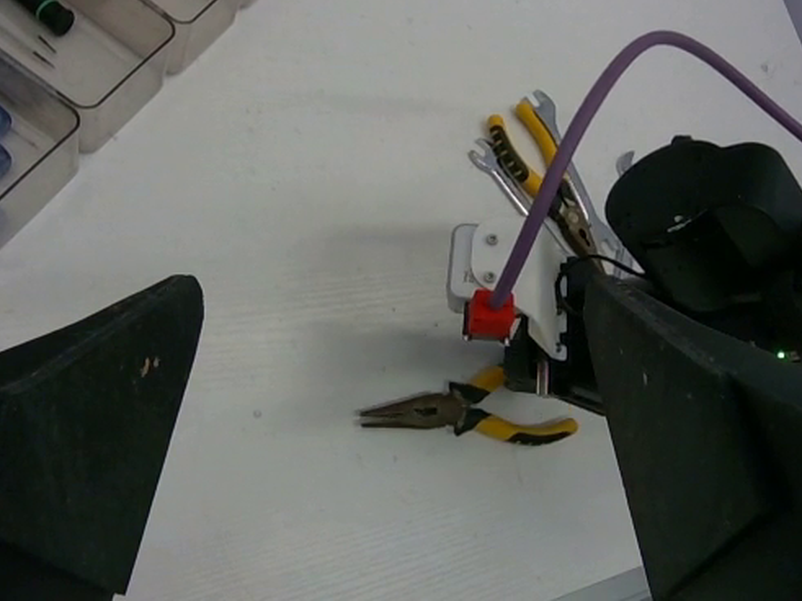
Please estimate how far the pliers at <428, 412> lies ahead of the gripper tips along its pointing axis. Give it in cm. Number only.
8.1
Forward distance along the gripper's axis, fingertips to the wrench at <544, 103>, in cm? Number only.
34.7
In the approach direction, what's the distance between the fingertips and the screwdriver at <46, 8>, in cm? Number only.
25.7
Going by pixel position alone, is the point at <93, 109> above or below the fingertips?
above
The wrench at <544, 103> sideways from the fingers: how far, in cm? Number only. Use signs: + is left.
-11.8
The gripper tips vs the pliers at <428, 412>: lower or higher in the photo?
higher
